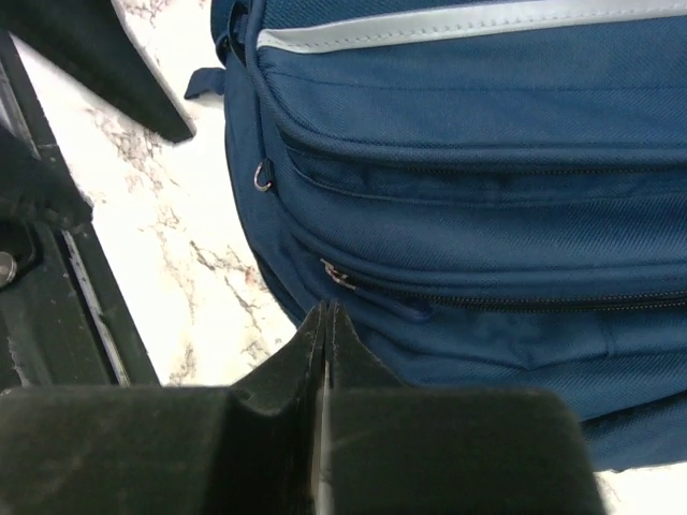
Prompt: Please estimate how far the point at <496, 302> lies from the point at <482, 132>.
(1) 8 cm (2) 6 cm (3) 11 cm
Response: (2) 6 cm

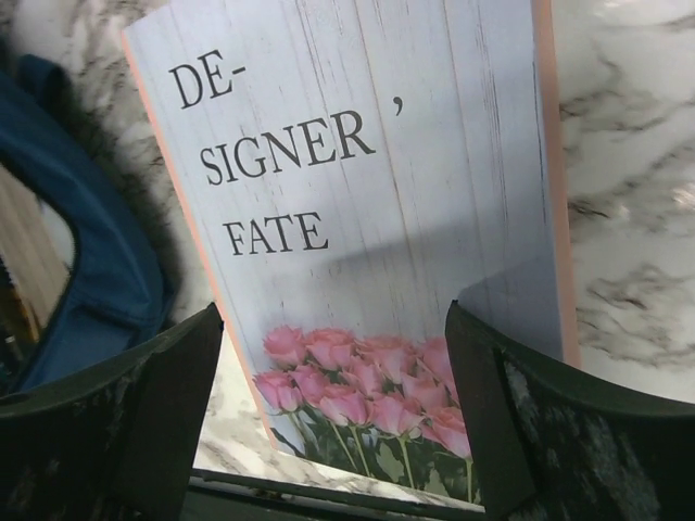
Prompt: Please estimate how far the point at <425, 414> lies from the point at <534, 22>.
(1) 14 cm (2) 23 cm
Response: (1) 14 cm

